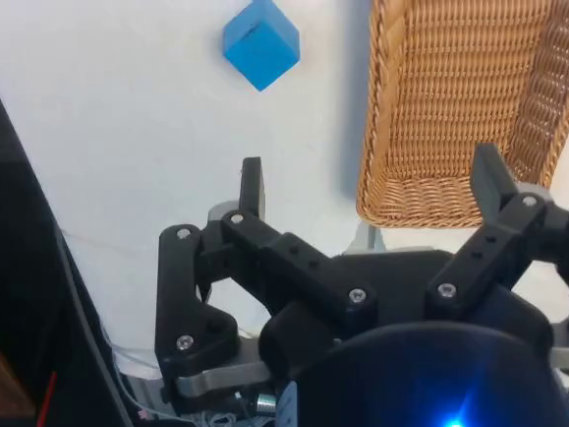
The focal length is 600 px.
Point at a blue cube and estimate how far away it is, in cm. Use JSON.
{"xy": [260, 43], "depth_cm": 50.6}
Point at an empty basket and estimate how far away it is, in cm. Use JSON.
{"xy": [469, 98], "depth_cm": 59.2}
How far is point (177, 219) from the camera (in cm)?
72.4
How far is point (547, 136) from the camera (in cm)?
58.0
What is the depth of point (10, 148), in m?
1.401
